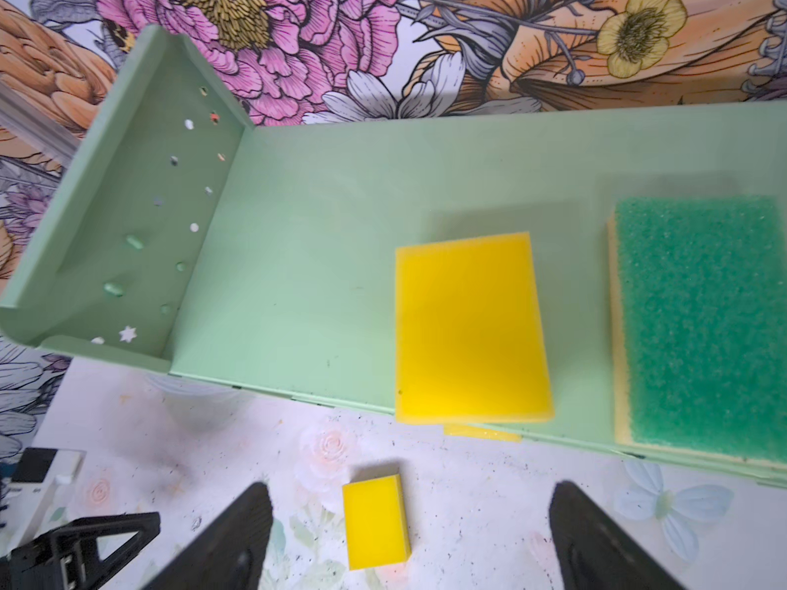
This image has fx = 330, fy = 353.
**Question:** If a detector's box slid from the dark-green-topped sponge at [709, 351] onto the thick yellow block at [471, 353] by mistake, did it slide left or right? Return JSON.
**Answer:** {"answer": "left"}

**Question:** If I draw an arrow from the gripper to the dark-green-topped sponge, does it point right or left? Return JSON.
**Answer:** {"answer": "right"}

